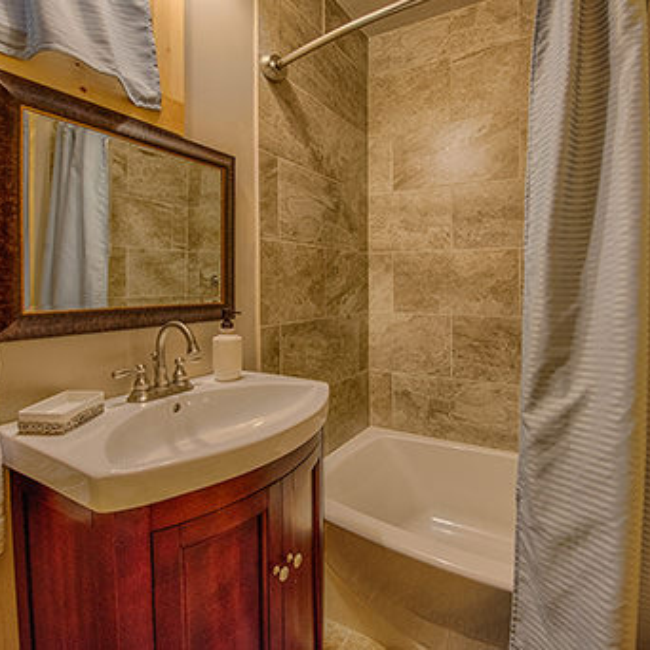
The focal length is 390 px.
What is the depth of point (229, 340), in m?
1.14
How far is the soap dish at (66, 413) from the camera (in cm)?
71.5
